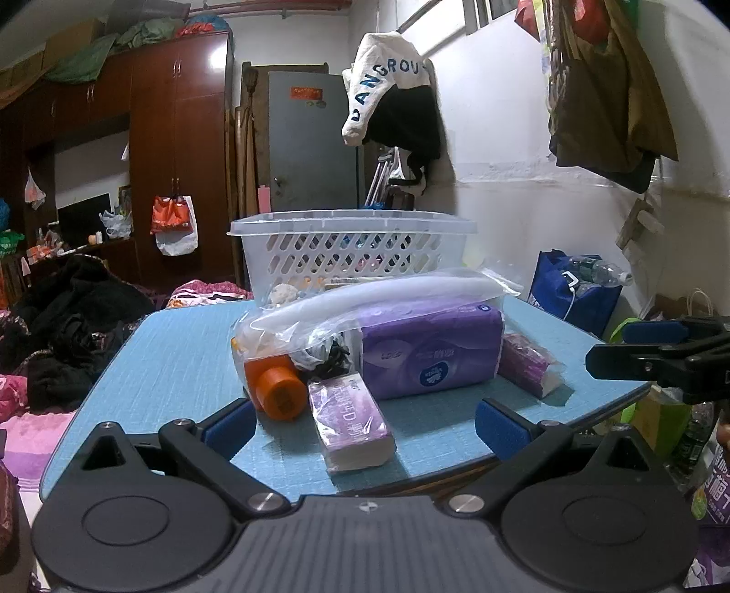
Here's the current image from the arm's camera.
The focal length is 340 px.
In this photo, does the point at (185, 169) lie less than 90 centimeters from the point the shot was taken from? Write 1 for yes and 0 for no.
0
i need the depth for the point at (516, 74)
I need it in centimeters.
The camera sees the point at (516, 74) at a depth of 86.0 centimeters.
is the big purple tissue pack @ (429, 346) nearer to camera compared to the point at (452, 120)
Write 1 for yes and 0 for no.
1
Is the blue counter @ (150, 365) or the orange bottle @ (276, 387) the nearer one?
Of the blue counter @ (150, 365) and the orange bottle @ (276, 387), the camera is closer to the orange bottle.
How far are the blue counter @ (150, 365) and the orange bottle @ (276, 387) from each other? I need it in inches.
The distance of the blue counter @ (150, 365) from the orange bottle @ (276, 387) is about 7.6 inches.
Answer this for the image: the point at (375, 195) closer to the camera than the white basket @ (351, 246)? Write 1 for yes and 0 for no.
0
